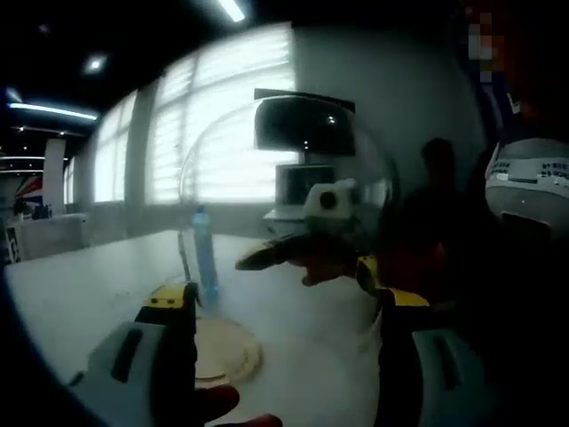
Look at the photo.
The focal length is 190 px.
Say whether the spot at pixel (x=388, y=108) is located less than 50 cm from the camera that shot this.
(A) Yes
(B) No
(B) No
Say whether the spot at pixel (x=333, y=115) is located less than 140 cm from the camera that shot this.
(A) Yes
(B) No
(A) Yes
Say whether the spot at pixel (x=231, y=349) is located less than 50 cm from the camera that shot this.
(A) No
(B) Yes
(B) Yes
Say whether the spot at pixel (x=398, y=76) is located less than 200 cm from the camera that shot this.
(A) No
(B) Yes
(B) Yes
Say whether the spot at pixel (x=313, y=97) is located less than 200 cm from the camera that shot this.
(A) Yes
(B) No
(A) Yes
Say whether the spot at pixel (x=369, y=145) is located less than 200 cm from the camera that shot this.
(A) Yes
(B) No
(A) Yes
